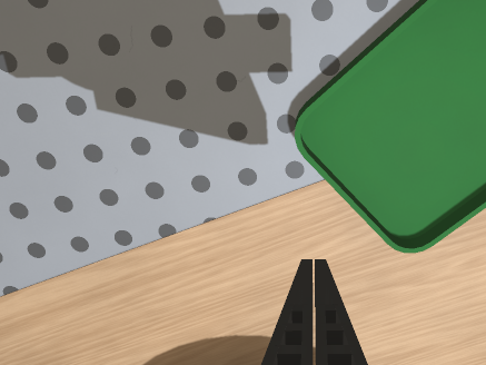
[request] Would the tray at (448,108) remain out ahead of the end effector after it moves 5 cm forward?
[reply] Yes.
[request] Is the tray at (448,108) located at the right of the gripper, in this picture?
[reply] Yes.
